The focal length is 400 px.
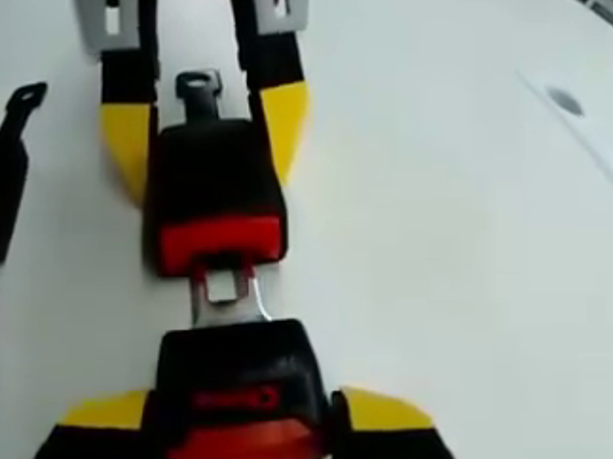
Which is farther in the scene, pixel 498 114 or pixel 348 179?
pixel 498 114

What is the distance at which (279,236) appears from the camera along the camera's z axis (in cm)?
14.1

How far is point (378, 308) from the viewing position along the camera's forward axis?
15.2cm

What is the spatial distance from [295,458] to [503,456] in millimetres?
84

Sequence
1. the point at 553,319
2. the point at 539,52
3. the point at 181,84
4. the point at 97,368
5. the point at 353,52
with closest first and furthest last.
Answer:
the point at 97,368, the point at 553,319, the point at 181,84, the point at 353,52, the point at 539,52

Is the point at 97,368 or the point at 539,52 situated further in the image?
the point at 539,52

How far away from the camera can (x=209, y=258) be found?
0.14 metres

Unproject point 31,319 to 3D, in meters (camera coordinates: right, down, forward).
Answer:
(-0.106, 0.037, 0.127)

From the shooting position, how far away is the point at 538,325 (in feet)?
0.51

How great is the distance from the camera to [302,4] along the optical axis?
0.14m

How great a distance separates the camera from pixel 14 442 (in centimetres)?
9.7

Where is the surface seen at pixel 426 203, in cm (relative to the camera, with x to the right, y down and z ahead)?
(5.9, -1.2, 19.0)

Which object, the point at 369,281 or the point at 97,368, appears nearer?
the point at 97,368

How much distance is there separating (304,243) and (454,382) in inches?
3.28

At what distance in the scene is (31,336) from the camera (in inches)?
4.83

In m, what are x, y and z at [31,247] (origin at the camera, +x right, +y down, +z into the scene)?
(-0.121, 0.009, 0.147)

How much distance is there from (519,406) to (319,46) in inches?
10.48

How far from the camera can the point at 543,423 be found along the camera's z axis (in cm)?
12.7

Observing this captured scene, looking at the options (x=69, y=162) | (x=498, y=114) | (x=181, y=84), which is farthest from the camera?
(x=498, y=114)

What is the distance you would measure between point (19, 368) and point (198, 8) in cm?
32.9

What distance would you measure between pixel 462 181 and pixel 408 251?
0.06 meters

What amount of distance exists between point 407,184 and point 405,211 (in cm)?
1.8

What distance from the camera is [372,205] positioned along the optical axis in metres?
0.18
